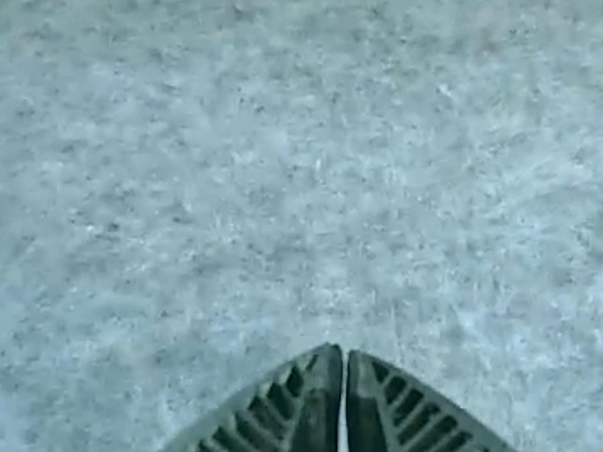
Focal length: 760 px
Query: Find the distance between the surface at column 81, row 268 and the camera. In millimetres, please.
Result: 209 millimetres
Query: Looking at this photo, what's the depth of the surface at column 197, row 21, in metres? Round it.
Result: 0.26 metres
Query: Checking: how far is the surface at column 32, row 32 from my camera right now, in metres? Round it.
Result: 0.26 metres
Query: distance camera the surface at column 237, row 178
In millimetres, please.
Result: 218 millimetres
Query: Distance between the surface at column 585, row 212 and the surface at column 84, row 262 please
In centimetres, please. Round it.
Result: 13 centimetres
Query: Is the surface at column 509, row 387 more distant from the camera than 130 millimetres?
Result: yes
